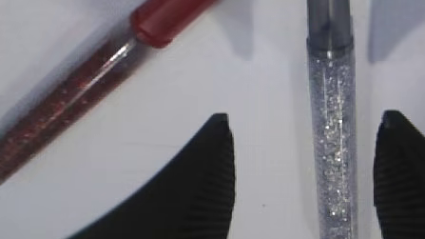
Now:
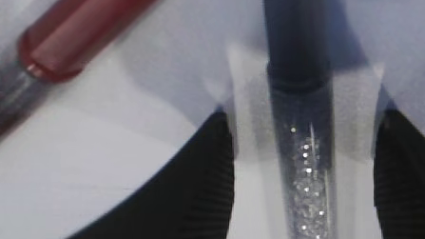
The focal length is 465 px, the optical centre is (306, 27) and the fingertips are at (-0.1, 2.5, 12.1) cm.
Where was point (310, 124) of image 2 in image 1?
[338, 83]
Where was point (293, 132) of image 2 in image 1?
[324, 90]
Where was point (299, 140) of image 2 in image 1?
[328, 97]
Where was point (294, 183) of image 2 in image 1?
[324, 134]
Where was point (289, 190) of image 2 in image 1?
[320, 140]
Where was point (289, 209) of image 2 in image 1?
[319, 158]
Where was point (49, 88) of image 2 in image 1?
[149, 51]
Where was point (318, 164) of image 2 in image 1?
[344, 117]
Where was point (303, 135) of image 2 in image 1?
[332, 92]
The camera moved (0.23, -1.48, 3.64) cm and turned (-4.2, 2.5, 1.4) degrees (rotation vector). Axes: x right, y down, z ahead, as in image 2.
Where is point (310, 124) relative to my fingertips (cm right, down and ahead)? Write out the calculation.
In image 1: (338, 83)
Lens distortion: small
Without the rotation = (338, 83) rotated by (4.2, -2.5, -1.4) degrees = (318, 48)
Disparity in y = 48 - 124 = -76 px
Pixels from centre = 48 - 27 = 21 px
Depth = (focal length * move down - pixels from centre * move ahead) / disparity = (465 * (-1.48) - 21 * 3.64) / (-76) = (-688.2 - 76.44) / (-76) = -764.64 / (-76) = 10.1 cm
Right of the camera = (x - centre x) * depth / focal length = (310 - 306) * 10.1 / 465 = 0.1 cm
Down from the camera = (y - centre y) * depth / focal length = (124 - 27) * 10.1 / 465 = 2.1 cm
From the fingertips = (right, down, depth) - fingertips = (0.1, 2.1, 10.1) - (-0.1, 2.5, 12.1) = (0.2, -0.4, -2.0) cm
Between the fingers? maybe
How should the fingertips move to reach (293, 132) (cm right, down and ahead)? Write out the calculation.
In image 1: (324, 90)
Lens distortion: small
Without the rotation = (324, 90) rotated by (4.2, -2.5, -1.4) degrees = (305, 55)
Disparity in y = 55 - 132 = -77 px
Pixels from centre = 55 - 27 = 28 px
Depth = (focal length * move down - pixels from centre * move ahead) / disparity = (465 * (-1.48) - 28 * 3.64) / (-77) = (-688.2 - 101.92) / (-77) = -790.12 / (-77) = 10.3 cm
Right of the camera = (x - centre x) * depth / focal length = (293 - 306) * 10.3 / 465 = -0.3 cm
Down from the camera = (y - centre y) * depth / focal length = (132 - 27) * 10.3 / 465 = 2.3 cm
From the fingertips = (right, down, depth) - fingertips = (-0.3, 2.3, 10.3) - (-0.1, 2.5, 12.1) = (-0.2, -0.2, -1.8) cm
Between the fingers? yes
